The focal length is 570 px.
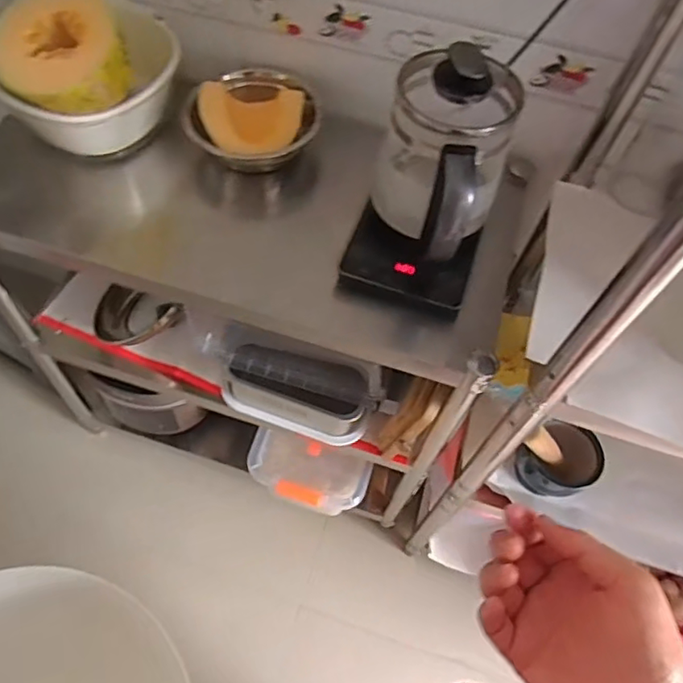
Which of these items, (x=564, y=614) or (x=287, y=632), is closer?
(x=564, y=614)

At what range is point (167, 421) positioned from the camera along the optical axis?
125.6 centimetres

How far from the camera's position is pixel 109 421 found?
1.397m

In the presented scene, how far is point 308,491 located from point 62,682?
0.840 metres

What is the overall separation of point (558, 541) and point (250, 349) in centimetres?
63.5

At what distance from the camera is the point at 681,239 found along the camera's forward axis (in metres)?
0.434

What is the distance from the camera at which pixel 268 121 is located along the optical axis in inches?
32.71

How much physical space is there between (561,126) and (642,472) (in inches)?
22.96

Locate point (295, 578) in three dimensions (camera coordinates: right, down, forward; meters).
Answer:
(-0.116, 0.595, 1.429)

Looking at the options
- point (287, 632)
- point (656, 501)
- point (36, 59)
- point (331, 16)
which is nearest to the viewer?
point (36, 59)

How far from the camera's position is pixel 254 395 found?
942 mm

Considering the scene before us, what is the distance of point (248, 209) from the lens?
2.996 feet

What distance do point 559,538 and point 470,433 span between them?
28.48 inches

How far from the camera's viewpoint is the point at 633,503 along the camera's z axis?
0.983 m

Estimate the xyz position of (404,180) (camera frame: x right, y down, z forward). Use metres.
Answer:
(0.074, -0.190, 0.680)

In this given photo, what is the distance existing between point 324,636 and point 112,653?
116.9 centimetres

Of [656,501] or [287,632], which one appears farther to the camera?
[287,632]

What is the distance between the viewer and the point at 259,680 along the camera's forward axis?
4.592 feet

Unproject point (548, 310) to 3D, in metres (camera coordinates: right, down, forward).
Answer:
(0.245, -0.037, 0.692)

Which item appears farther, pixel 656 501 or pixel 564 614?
pixel 656 501

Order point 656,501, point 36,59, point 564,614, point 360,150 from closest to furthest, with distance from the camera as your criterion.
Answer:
point 564,614
point 36,59
point 360,150
point 656,501

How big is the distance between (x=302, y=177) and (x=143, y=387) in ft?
1.716

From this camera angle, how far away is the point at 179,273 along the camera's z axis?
99.6 centimetres
